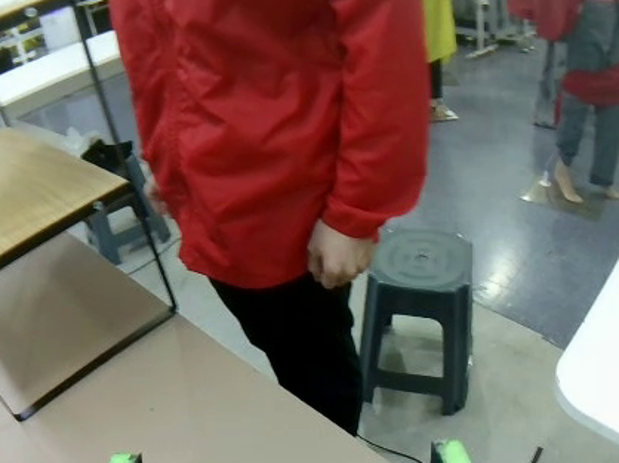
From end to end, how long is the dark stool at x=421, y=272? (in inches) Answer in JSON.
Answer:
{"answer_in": 17.5}
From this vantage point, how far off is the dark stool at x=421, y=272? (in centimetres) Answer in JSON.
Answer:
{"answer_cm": 127.4}
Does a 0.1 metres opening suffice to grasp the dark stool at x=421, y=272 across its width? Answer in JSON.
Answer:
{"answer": false}
